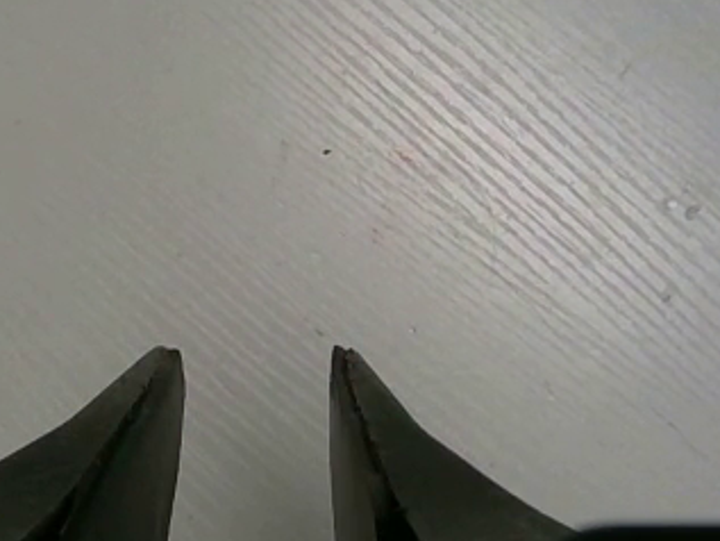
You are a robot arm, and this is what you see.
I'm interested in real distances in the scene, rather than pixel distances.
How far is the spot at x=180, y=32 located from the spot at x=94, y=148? 1.6 inches
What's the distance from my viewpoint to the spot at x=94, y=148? 9.9 inches
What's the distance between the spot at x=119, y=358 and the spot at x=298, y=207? 2.6 inches
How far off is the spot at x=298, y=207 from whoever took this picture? 9.6 inches
